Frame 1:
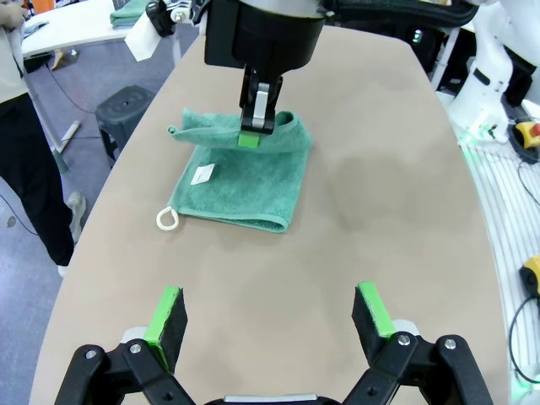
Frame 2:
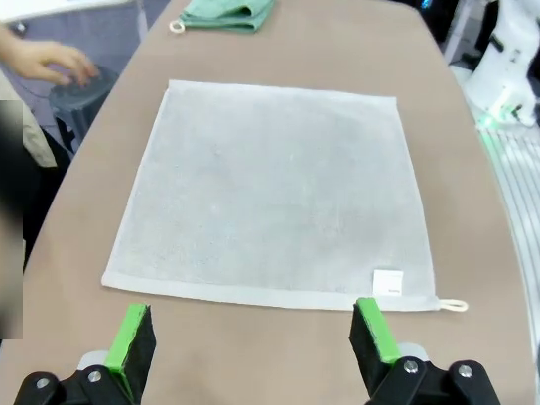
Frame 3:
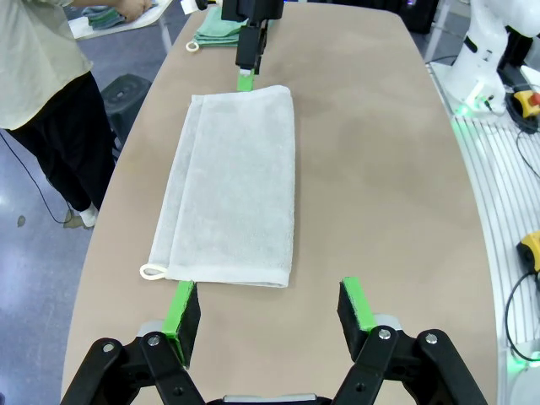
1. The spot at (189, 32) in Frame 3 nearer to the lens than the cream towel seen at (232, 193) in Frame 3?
no
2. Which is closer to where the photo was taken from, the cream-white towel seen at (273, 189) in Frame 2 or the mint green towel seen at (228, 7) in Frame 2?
cream-white towel
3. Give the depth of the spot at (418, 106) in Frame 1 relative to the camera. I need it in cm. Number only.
56.2
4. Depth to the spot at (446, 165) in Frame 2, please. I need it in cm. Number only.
46.3
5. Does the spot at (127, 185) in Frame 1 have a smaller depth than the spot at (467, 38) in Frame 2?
yes
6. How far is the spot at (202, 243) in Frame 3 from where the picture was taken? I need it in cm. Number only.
39.4
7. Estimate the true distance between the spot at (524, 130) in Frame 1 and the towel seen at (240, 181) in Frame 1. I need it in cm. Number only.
92.0
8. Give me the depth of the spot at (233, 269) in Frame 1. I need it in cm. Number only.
34.9
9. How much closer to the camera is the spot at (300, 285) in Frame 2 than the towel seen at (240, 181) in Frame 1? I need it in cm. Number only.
6.2
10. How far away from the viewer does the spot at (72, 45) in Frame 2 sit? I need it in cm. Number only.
212.8
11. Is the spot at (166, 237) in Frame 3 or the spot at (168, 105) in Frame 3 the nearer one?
spot at (166, 237) in Frame 3
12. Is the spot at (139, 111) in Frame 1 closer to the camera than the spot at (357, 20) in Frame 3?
no
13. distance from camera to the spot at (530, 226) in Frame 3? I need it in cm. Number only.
53.6
